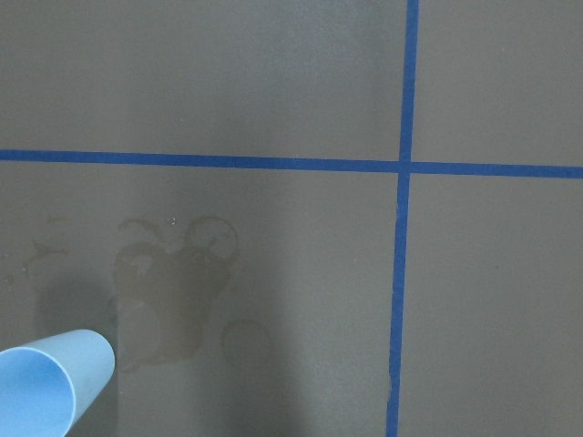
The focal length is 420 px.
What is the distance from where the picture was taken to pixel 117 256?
37.5 cm

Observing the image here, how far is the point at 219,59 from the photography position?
36.4cm

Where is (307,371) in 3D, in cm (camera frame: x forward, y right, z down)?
(37.0, 1.4, 13.7)

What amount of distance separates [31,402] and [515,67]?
0.483 metres

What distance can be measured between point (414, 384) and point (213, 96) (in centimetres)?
30.6

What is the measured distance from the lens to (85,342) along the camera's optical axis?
345 mm

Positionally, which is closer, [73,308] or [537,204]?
[537,204]

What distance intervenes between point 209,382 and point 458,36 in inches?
14.53

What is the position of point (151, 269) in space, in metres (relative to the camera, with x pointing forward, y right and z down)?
(0.373, -0.124, 0.047)

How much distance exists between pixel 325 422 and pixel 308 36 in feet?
1.106

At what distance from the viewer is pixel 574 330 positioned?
35.8cm

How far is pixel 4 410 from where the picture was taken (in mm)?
314

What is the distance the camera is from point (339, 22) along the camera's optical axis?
0.358 meters

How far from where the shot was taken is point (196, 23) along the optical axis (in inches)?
14.32

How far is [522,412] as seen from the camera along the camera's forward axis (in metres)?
0.362

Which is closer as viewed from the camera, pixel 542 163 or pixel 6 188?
pixel 542 163

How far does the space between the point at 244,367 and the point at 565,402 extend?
0.280 meters

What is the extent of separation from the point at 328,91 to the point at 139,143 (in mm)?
171

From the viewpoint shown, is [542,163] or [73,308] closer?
[542,163]

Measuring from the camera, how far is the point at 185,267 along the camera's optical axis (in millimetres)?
372

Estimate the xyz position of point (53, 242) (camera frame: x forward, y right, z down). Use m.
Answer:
(0.377, -0.214, 0.023)
